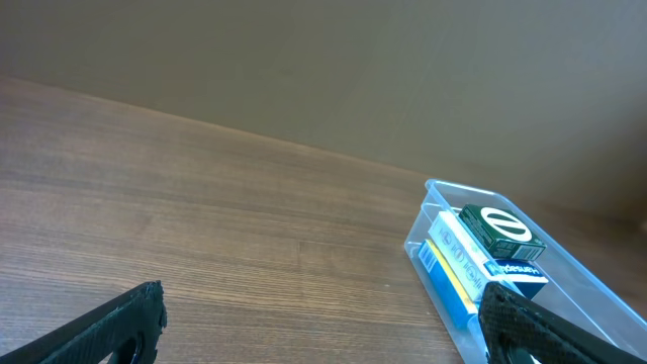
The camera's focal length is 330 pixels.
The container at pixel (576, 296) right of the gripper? yes
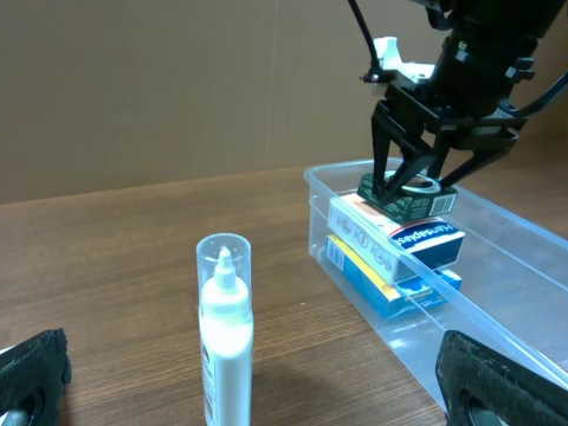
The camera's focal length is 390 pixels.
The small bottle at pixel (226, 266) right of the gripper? no
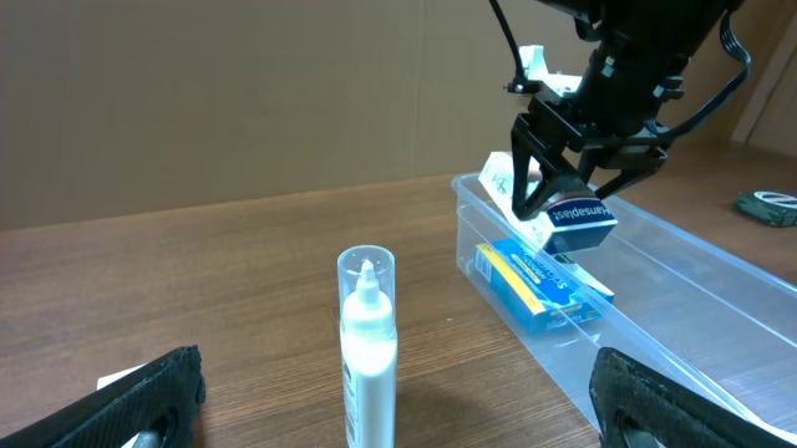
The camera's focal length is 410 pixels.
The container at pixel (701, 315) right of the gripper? yes
